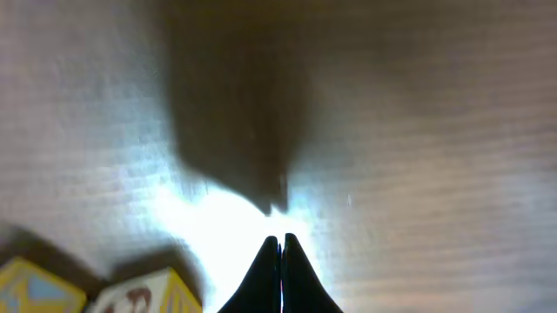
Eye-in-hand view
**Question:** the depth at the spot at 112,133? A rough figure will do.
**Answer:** 3 inches.

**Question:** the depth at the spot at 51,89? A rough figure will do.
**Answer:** 3 inches.

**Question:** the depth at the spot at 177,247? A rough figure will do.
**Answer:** 4 inches.

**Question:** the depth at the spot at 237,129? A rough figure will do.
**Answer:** 4 inches.

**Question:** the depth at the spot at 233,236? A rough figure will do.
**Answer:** 4 inches.

